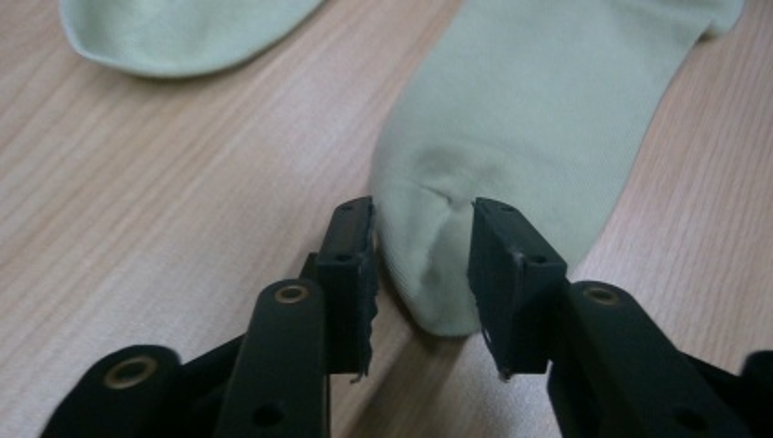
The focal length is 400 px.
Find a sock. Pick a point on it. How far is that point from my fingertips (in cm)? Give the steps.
Where the fingertips would meet: at (420, 245), depth ≈ 11.4 cm
Sock: at (518, 121), depth ≈ 12.7 cm
Forward = object depth − fingertip depth = 12.7 − 11.4 = 1.3 cm
Right of the fingertips ≈ 3.3 cm
Down from the fingertips ≈ -3.9 cm
Distance = √(forward² + right² + down²) = √(1.3² + 3.3² + (-3.9)²) = 5.3 cm
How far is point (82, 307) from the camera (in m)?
0.104
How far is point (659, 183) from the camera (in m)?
0.125
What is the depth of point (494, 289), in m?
0.079
